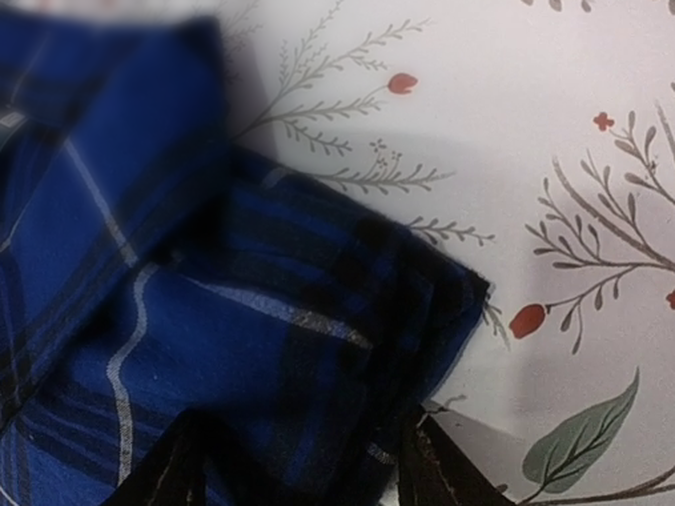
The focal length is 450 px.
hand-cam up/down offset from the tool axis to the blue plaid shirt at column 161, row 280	3 centimeters up
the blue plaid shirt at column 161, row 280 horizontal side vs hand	left
